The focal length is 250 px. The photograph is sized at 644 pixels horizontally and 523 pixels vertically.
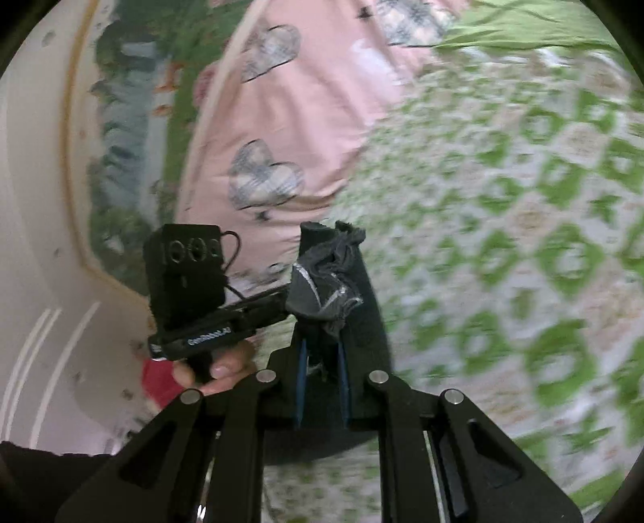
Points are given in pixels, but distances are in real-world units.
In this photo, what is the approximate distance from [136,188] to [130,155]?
0.17 metres

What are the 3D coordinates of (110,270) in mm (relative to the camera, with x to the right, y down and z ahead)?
(-1502, 32, 1302)

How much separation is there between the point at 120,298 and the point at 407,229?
2.15 metres

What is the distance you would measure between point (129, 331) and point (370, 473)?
108.49 inches

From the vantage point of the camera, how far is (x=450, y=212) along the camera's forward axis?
218 millimetres

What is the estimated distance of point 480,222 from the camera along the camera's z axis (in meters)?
0.17

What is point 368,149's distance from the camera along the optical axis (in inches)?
19.21

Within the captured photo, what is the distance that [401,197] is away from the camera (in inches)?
12.81

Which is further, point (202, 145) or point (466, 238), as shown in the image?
point (202, 145)

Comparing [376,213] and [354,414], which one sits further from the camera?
[376,213]

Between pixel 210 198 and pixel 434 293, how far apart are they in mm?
634

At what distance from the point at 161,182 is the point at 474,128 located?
3.487 ft

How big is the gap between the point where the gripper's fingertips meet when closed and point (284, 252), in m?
0.59

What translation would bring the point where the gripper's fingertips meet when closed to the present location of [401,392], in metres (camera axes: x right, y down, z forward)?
(0.024, 0.004, -0.061)

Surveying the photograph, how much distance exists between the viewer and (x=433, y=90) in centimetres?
31.3

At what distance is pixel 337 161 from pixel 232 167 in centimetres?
27.2

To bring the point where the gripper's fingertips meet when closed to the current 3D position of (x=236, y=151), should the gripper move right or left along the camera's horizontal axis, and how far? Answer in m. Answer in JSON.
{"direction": "left", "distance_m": 0.215}

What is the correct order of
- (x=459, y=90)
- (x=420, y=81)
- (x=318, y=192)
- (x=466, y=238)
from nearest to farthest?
1. (x=466, y=238)
2. (x=459, y=90)
3. (x=420, y=81)
4. (x=318, y=192)

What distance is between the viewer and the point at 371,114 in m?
0.46

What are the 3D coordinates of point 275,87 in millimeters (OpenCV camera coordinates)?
(-103, -414, 460)

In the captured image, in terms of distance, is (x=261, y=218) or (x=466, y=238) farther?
(x=261, y=218)

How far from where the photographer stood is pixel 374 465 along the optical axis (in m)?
0.15

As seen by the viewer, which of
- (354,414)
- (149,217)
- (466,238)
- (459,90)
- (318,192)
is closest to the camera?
(354,414)

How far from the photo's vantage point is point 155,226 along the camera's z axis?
100.5cm

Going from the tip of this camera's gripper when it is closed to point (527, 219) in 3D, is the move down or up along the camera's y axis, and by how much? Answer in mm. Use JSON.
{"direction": "up", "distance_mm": 69}

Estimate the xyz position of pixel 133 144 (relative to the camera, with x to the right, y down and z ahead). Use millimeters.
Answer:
(-775, -504, 718)

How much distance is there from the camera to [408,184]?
0.32m
